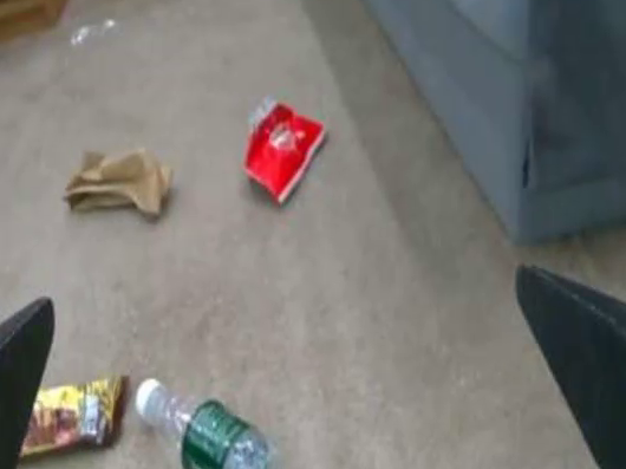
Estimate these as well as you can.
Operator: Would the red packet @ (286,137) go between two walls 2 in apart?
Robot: no
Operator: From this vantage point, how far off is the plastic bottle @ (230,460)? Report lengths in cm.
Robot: Roughly 48.7 cm from the viewpoint.
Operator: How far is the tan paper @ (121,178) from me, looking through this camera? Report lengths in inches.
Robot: Somewhere near 35.3 in.
